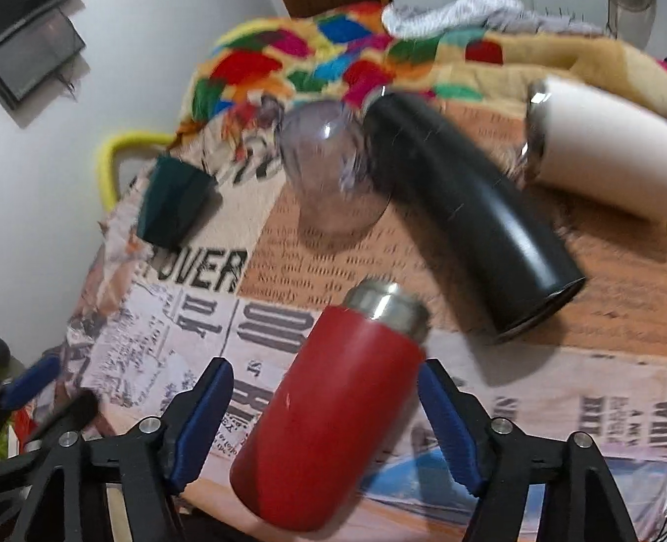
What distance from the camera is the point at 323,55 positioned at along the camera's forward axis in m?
0.66

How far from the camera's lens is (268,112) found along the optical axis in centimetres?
44.1

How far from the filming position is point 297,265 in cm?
22.9

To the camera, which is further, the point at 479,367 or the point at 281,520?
the point at 479,367

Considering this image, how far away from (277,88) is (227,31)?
169.1 centimetres

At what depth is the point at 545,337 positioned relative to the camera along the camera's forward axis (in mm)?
148

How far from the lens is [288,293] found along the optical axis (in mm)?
219

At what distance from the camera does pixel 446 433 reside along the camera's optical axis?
8.0 cm

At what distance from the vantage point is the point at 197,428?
7.5 centimetres

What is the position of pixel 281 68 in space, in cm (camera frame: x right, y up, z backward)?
(-11.4, 47.0, -58.6)

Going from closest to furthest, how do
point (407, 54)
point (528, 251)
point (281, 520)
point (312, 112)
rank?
point (281, 520)
point (528, 251)
point (312, 112)
point (407, 54)

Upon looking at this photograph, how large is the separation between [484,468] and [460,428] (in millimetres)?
15

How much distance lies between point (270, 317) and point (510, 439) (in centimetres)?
17.8

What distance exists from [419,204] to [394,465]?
0.15 meters

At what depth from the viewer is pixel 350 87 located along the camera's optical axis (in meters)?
0.56

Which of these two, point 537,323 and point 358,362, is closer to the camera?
point 358,362

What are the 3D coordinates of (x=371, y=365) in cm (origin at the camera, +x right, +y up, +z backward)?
(1.6, -3.9, -12.2)

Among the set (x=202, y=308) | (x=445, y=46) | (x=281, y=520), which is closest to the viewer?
(x=281, y=520)

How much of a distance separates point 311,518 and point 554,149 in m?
0.24

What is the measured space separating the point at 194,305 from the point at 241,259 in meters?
0.06

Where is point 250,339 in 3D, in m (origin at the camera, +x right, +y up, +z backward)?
(-0.060, -0.049, -0.210)

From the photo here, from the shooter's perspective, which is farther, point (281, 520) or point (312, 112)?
point (312, 112)

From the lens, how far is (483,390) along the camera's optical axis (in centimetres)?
14.7
